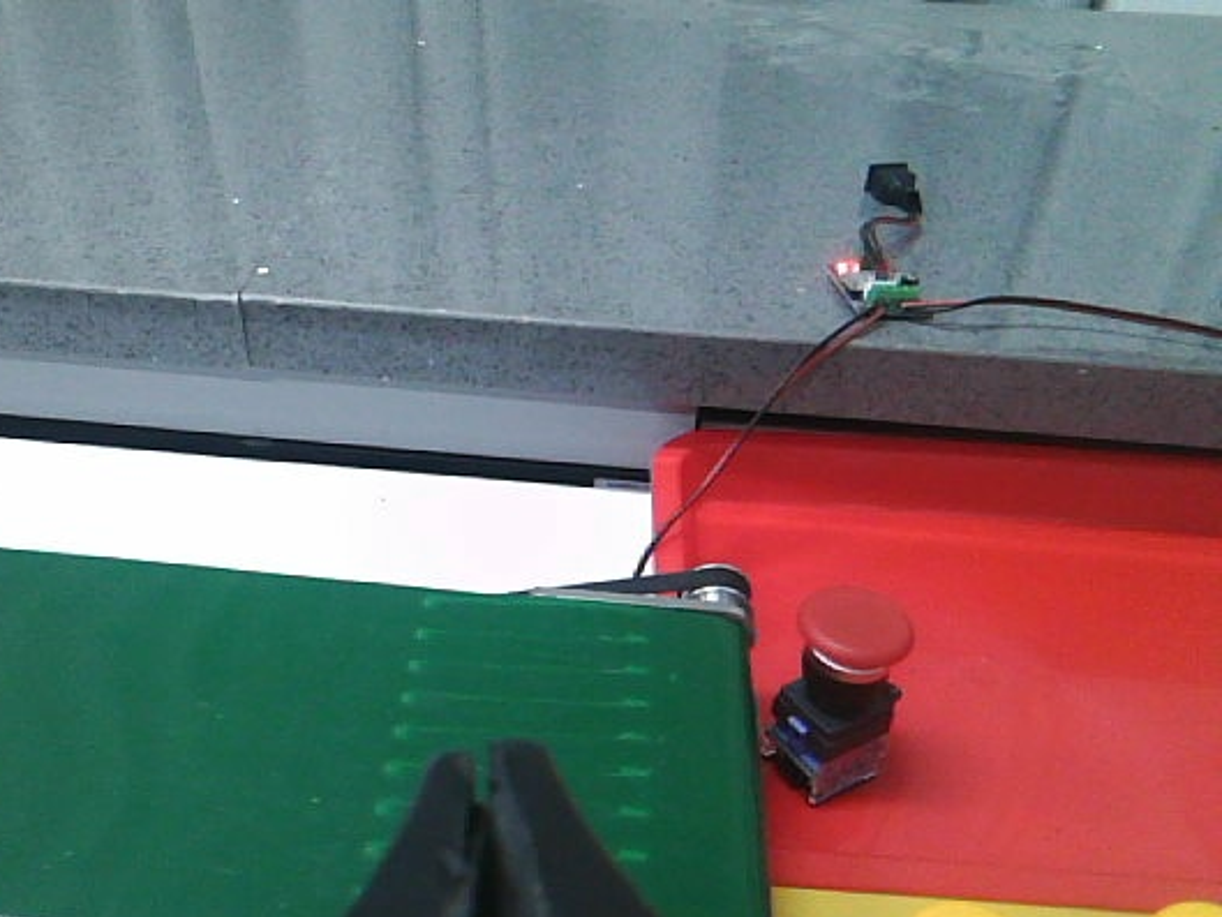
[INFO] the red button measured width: 1.4 inches.
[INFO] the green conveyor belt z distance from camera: 13.9 inches.
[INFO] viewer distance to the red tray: 20.6 inches.
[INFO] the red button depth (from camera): 15.1 inches.
